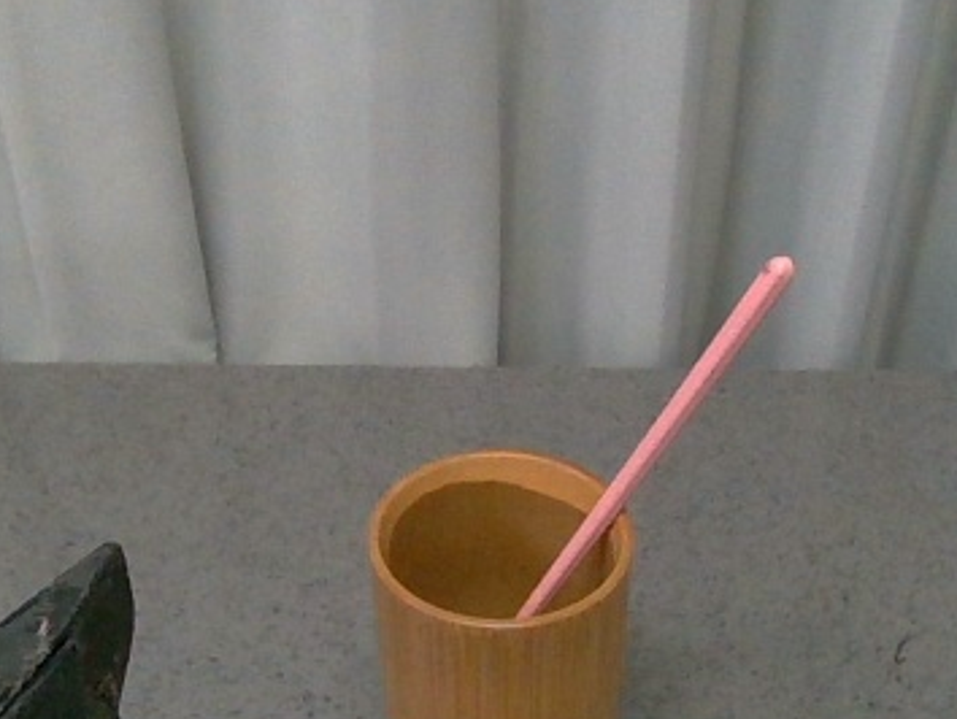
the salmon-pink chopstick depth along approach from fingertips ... 188 millimetres
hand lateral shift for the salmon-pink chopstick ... 71 millimetres right
